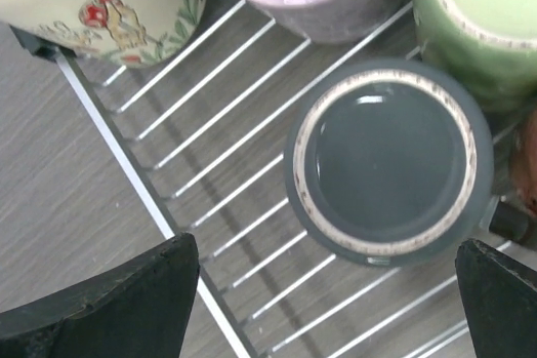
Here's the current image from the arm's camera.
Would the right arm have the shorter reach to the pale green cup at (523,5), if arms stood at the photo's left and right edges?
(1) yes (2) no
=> 1
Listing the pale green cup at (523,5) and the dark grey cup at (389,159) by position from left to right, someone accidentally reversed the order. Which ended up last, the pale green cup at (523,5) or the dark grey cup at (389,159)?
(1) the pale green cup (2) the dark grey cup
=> 2
